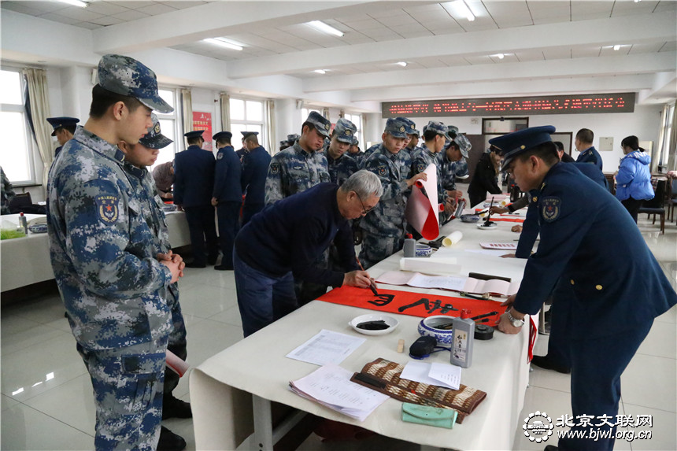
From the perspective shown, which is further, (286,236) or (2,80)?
(2,80)

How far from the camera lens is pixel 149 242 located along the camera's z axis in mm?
1481

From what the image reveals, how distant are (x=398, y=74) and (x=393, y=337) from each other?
10189mm

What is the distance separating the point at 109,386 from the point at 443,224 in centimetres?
341

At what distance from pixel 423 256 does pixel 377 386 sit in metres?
1.64

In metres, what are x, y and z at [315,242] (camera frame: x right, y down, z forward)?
(-0.10, 0.07, 1.95)

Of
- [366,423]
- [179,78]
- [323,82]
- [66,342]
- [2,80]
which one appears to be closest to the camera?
[366,423]

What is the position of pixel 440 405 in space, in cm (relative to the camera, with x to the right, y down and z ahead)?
(28, 50, 121)

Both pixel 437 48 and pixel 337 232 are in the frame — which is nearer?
pixel 337 232

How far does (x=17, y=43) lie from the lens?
19.6ft

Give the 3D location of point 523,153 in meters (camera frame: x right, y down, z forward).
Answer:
(0.71, -0.28, 1.69)

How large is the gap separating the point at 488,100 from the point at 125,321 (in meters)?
12.2

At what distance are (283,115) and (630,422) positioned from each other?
11.0m

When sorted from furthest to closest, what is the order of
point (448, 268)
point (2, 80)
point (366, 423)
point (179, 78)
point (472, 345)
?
point (179, 78)
point (2, 80)
point (448, 268)
point (472, 345)
point (366, 423)

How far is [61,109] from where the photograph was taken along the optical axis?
757 cm

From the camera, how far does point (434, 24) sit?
6902mm

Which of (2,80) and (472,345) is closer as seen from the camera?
(472,345)

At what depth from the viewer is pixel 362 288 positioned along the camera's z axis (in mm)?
2242

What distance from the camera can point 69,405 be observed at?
246 centimetres

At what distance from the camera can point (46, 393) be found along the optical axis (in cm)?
259

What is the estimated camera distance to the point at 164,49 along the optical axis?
8031 mm

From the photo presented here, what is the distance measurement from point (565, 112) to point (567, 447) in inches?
437

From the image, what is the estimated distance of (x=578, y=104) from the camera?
35.8ft
